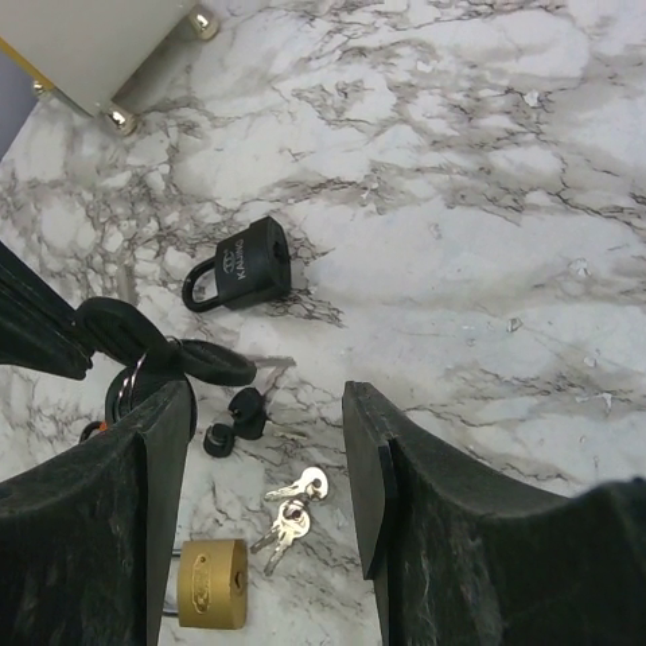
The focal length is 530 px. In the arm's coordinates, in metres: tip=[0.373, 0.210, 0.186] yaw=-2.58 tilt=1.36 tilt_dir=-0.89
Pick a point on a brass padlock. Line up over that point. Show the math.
Brass padlock: pixel (210, 583)
Going straight down, the gripper lands at: (424, 479)
Offset right in the image: about -0.127 m
Offset up in the image: about -0.049 m
Image right, in the arm's axes = (cos(yaw), sin(yaw)) = (cos(-2.58), sin(-2.58)) = (-0.846, -0.533)
Image up, in the arm's axes = (-sin(yaw), cos(yaw)) = (0.533, -0.846)
Move = offset right * image right + offset up * image up = -0.127 * (-0.846, -0.533) + (-0.049) * (0.533, -0.846) = (0.081, 0.109) m
Target = tip + move = (0.373, 0.210) + (0.081, 0.109) = (0.454, 0.319) m
Length of the move = sqrt(0.081^2 + 0.109^2) = 0.136 m
Lined up to begin with (within 0.02 m)? 0.136 >= 0.02, so no
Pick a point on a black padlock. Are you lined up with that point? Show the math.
Black padlock: pixel (241, 264)
Going straight down, the gripper lands at: (424, 479)
Offset right in the image: about -0.100 m
Offset up in the image: about 0.148 m
Image right, in the arm's axes = (cos(yaw), sin(yaw)) = (cos(-2.58), sin(-2.58)) = (-0.846, -0.533)
Image up, in the arm's axes = (-sin(yaw), cos(yaw)) = (0.533, -0.846)
Move = offset right * image right + offset up * image up = -0.100 * (-0.846, -0.533) + 0.148 * (0.533, -0.846) = (0.163, -0.072) m
Target = tip + move = (0.373, 0.210) + (0.163, -0.072) = (0.536, 0.138) m
Length of the move = sqrt(0.163^2 + (-0.072)^2) = 0.178 m
Lined up (within 0.02 m)? 0.178 >= 0.02, so no
